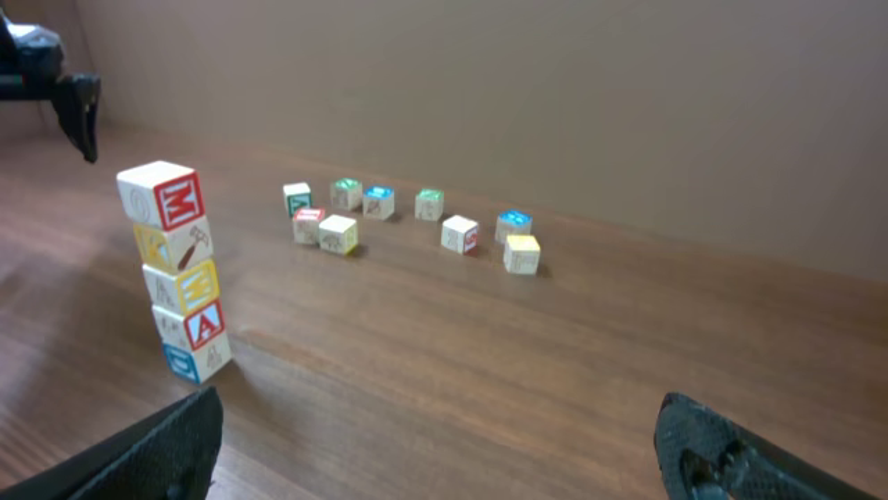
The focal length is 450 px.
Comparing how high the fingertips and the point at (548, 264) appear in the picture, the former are lower.
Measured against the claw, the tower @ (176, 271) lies left.
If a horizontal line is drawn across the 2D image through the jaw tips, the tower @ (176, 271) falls above it.
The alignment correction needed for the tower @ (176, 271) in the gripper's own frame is 16.2 cm left and 5.5 cm down.
